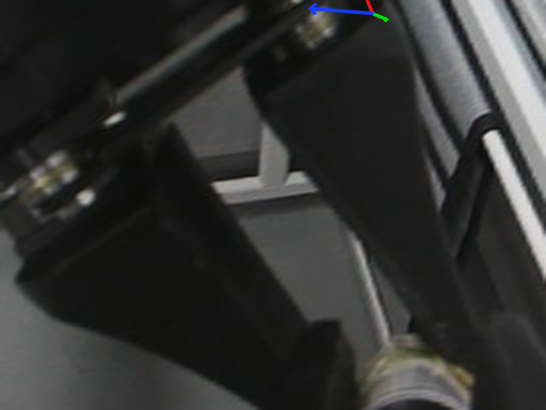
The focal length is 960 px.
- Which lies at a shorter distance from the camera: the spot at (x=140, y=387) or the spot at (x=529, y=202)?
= spot at (x=529, y=202)
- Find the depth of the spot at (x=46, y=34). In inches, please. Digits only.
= 4.6
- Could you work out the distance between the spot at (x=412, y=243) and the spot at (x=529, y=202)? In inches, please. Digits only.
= 14.3
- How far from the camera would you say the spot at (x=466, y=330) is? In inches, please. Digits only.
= 5.8
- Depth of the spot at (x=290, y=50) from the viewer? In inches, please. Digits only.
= 5.0
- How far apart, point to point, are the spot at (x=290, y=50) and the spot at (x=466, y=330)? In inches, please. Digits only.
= 2.0
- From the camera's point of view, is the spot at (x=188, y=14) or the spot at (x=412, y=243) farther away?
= spot at (x=412, y=243)
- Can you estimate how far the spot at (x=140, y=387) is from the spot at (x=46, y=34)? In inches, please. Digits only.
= 43.3
